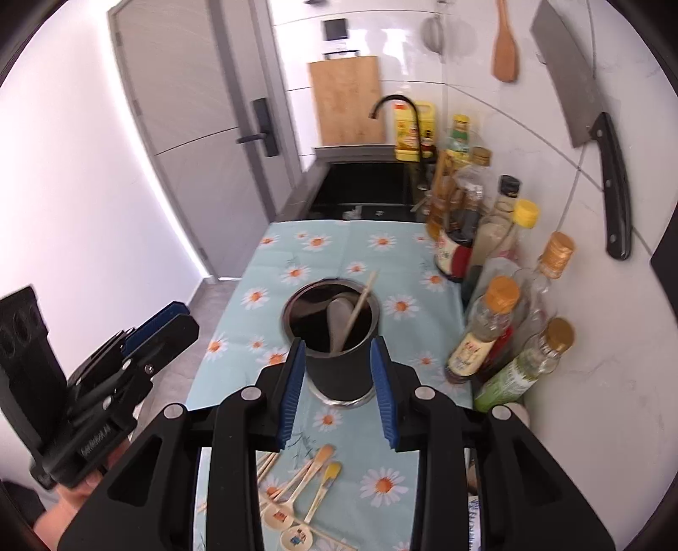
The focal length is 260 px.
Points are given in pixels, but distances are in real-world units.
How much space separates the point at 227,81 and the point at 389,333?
1.16 meters

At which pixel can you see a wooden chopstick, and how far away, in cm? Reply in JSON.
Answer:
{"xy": [365, 292], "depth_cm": 29.0}

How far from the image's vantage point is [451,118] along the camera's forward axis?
691 millimetres

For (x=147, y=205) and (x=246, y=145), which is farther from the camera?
(x=147, y=205)

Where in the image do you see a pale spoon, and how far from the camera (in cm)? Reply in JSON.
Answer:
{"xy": [339, 316], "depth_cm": 32.9}

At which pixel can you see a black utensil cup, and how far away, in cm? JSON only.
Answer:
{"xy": [339, 339], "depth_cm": 33.2}

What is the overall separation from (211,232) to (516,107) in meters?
1.63

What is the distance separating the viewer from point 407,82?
71.9 centimetres

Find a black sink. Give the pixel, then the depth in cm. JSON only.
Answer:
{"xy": [365, 191], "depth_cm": 101.2}

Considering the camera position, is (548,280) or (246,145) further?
(246,145)

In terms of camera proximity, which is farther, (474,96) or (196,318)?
(196,318)

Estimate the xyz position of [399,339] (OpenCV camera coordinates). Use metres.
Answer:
(0.106, 0.097, 0.420)

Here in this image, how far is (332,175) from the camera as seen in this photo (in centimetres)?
95.2

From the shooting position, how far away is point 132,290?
1184mm

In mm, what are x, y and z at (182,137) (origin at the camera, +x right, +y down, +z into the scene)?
(-790, -739, 1008)

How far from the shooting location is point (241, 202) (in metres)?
1.30

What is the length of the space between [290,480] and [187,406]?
22.7 cm

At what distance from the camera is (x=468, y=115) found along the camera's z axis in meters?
0.51

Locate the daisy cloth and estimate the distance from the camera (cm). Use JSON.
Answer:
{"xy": [297, 271], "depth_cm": 56.1}

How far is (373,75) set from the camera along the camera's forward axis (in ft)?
2.33

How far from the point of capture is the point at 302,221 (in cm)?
69.2

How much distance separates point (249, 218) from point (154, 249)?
0.66m
